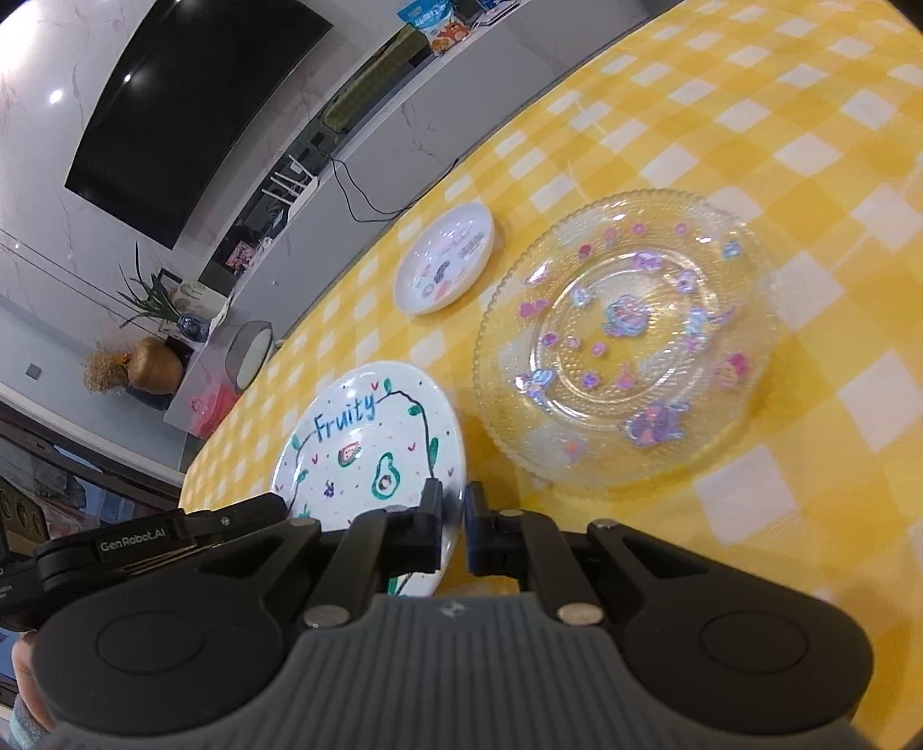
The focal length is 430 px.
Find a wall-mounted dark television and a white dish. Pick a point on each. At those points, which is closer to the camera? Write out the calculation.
Wall-mounted dark television: pixel (200, 66), depth: about 104.3 cm
White dish: pixel (447, 259), depth: about 31.4 cm
Compare the depths: 31.4 < 104.3
Answer: white dish
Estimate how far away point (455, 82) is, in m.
1.199
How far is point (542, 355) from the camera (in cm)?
21.2
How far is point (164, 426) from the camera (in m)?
2.318
